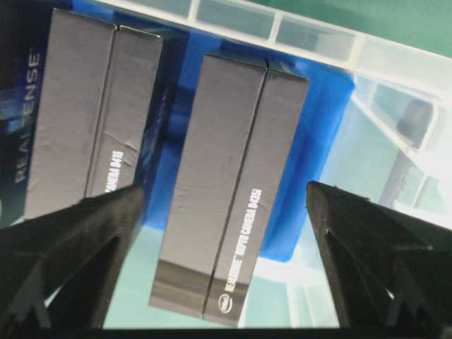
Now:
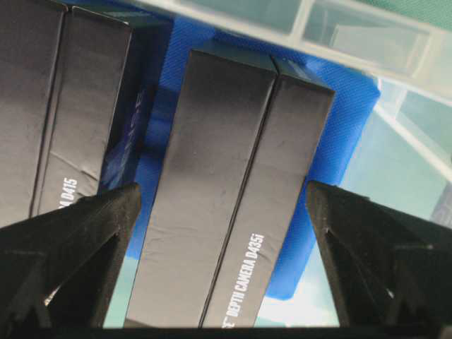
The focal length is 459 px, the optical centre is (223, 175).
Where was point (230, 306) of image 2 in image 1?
[238, 247]
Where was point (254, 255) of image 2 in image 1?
[255, 205]
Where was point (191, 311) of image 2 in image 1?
[209, 252]
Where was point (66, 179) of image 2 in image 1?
[115, 152]
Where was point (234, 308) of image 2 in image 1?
[241, 248]
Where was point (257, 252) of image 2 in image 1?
[257, 203]
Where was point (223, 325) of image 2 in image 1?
[233, 262]
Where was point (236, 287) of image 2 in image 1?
[242, 231]
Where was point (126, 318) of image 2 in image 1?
[160, 259]
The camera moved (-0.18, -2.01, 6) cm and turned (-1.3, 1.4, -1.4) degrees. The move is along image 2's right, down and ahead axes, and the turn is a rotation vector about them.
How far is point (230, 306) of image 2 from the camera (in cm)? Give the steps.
In image 1: (238, 247)
Lens distortion: small
Without the rotation = (238, 247) rotated by (1.3, -1.4, 1.4) degrees = (225, 237)
Disparity in y = 237 - 306 = -69 px
Pixels from centre = 237 - 175 = 62 px
Depth = (focal length * move down - pixels from centre * move ahead) / disparity = (459 * (-2.01) - 62 * 6) / (-69) = (-922.59 - 372) / (-69) = -1294.59 / (-69) = 18.8 cm
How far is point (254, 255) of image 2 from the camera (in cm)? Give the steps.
In image 1: (255, 205)
Lens distortion: small
Without the rotation = (255, 205) rotated by (1.3, -1.4, 1.4) degrees = (243, 195)
Disparity in y = 195 - 255 = -60 px
Pixels from centre = 195 - 175 = 20 px
Depth = (focal length * move down - pixels from centre * move ahead) / disparity = (459 * (-2.01) - 20 * 6) / (-60) = (-922.59 - 120) / (-60) = -1042.59 / (-60) = 17.4 cm
